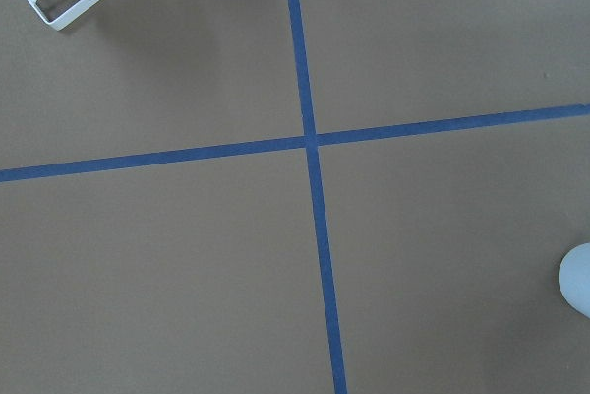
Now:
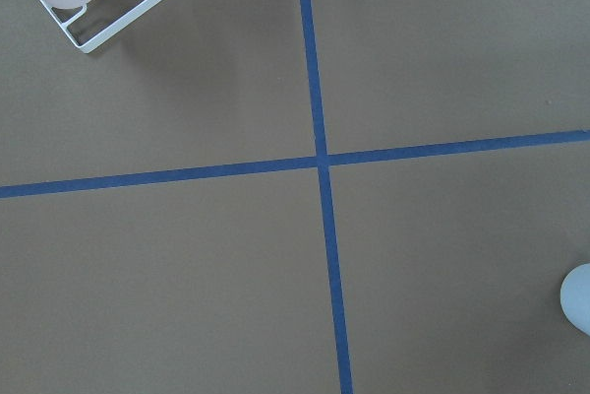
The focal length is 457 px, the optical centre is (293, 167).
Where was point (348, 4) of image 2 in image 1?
out of view
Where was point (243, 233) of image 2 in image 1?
[229, 218]
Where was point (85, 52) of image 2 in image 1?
[56, 29]
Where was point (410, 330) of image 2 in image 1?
[404, 314]
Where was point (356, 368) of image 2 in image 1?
[348, 355]
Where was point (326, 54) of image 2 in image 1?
[314, 27]
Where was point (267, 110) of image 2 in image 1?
[252, 88]
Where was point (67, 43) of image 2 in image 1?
[37, 19]
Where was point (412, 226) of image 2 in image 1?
[405, 207]
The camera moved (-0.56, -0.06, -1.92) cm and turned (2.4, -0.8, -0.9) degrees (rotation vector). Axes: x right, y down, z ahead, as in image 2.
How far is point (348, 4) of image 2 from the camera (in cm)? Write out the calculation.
Match in image 1: out of view, so can't triangulate
Estimated depth ≈ 42.0 cm
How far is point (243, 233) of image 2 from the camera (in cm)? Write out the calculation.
Match in image 1: (229, 218)
Lens distortion: small
Without the rotation = (229, 218) rotated by (-2.4, 0.8, 0.9) degrees = (234, 236)
Disparity in x = 234 − 243 = -9 px, too small to triangulate
Estimated depth ≈ 39.8 cm
